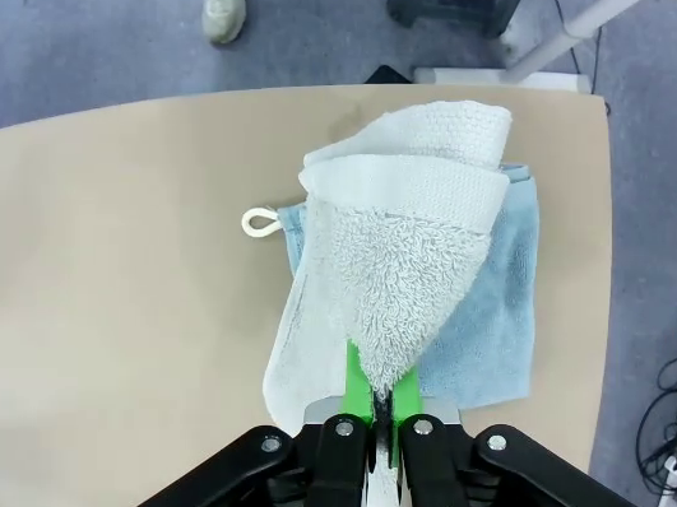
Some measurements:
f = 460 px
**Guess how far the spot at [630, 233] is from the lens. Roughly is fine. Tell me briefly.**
Roughly 121 cm from the viewpoint.

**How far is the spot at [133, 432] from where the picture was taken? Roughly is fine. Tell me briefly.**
36 cm, roughly.

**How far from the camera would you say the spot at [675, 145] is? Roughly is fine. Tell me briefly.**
Close to 117 cm.

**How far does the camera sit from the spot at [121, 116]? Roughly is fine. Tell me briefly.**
It's 34 cm away.

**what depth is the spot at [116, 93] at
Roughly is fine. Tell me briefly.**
Looks like 120 cm.

